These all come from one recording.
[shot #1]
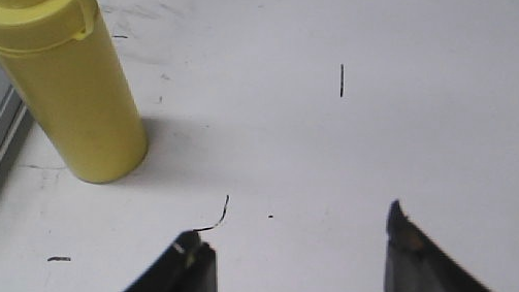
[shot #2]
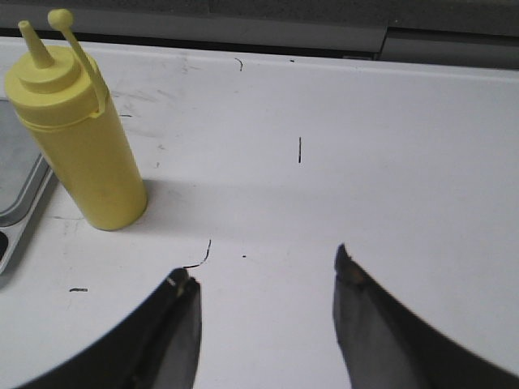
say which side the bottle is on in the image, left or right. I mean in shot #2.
left
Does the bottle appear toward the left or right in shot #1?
left
